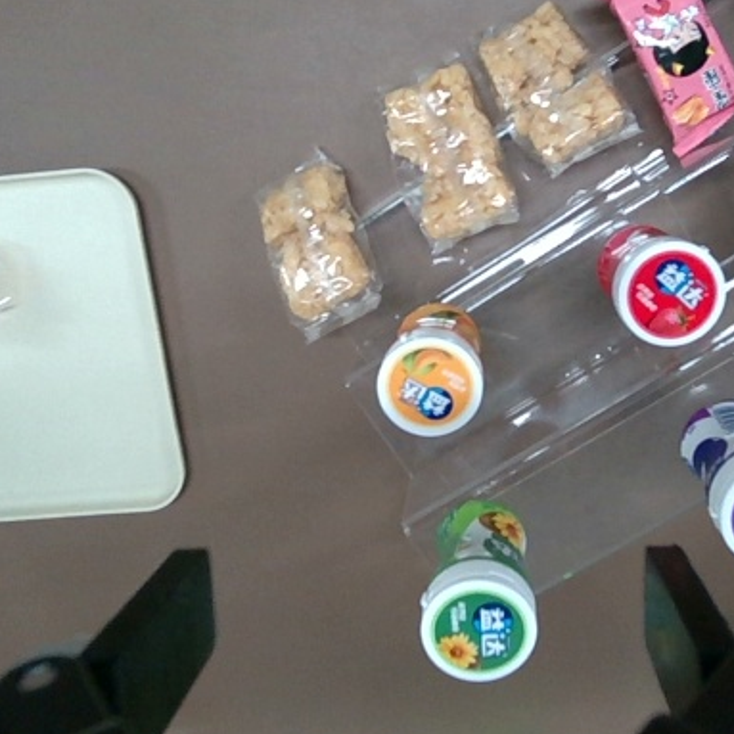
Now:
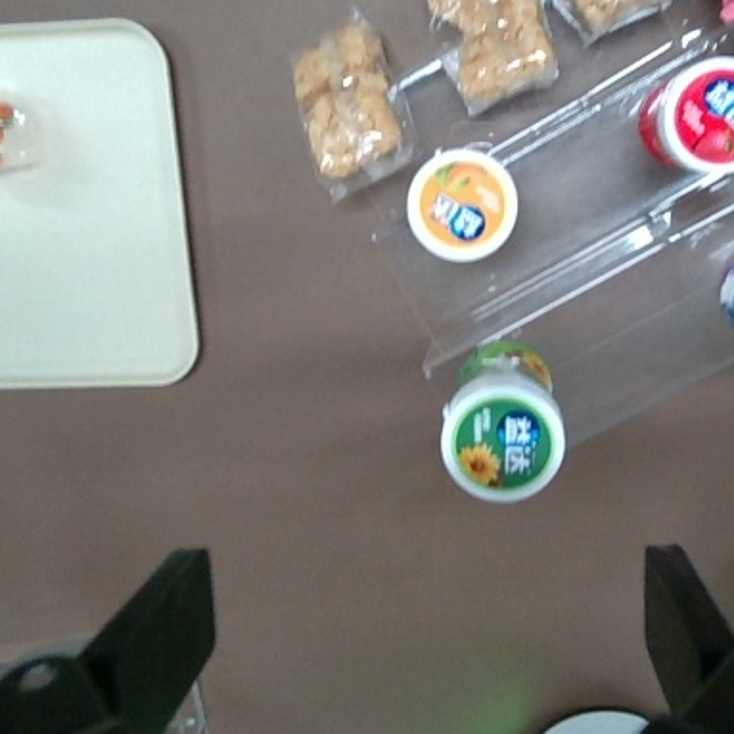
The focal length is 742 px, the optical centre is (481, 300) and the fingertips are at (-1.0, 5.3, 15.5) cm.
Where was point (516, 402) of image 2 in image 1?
[489, 594]
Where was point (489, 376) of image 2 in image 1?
[463, 567]
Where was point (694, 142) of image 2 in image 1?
[648, 319]
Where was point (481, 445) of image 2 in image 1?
[459, 634]
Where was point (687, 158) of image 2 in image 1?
[642, 332]
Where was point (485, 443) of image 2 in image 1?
[462, 632]
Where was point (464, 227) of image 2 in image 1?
[433, 407]
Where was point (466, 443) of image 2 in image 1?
[445, 633]
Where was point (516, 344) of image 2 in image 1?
[489, 503]
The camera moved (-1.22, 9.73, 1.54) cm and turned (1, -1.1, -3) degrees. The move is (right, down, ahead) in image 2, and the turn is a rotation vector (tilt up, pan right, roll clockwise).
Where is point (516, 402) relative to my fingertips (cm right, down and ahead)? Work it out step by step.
In image 1: (489, 594)
Lens distortion: small
Without the rotation = (489, 594) rotated by (-1, 1.1, 3) degrees = (487, 610)
Parallax in y = 610 - 402 = 208 px
Pixels from centre = 610 - 300 = 310 px
Depth = (focal length · move down - pixels from centre · move ahead) / parallax = (742 · 9.73 - 310 · 1.54) / 208 = (7219.66 - 477.4) / 208 = 6742.26 / 208 = 32.4 cm
Right of the camera = (x - centre x) · depth / focal length = (516 - 481) · 32.4 / 742 = 1.5 cm
Down from the camera = (y - centre y) · depth / focal length = (402 - 300) · 32.4 / 742 = 4.5 cm
From the fingertips = (right, down, depth) - fingertips = (1.5, 4.5, 32.4) - (-1.0, 5.3, 15.5) = (2.5, -0.8, 16.9) cm
Would the fingertips close on that exact spot? no
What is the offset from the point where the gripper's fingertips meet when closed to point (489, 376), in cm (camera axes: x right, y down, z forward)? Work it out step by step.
In image 1: (463, 567)
Lens distortion: small
Without the rotation = (463, 567) rotated by (-1, 1.1, 3) degrees = (463, 581)
Parallax in y = 581 - 376 = 205 px
Pixels from centre = 581 - 300 = 281 px
Depth = (focal length · move down - pixels from centre · move ahead) / parallax = (742 · 9.73 - 281 · 1.54) / 205 = (7219.66 - 432.74) / 205 = 6786.92 / 205 = 33.1 cm
Right of the camera = (x - centre x) · depth / focal length = (489 - 481) · 33.1 / 742 = 0.4 cm
Down from the camera = (y - centre y) · depth / focal length = (376 - 300) · 33.1 / 742 = 3.4 cm
From the fingertips = (right, down, depth) - fingertips = (0.4, 3.4, 33.1) - (-1.0, 5.3, 15.5) = (1.4, -1.9, 17.6) cm
Would the fingertips close on that exact spot? no
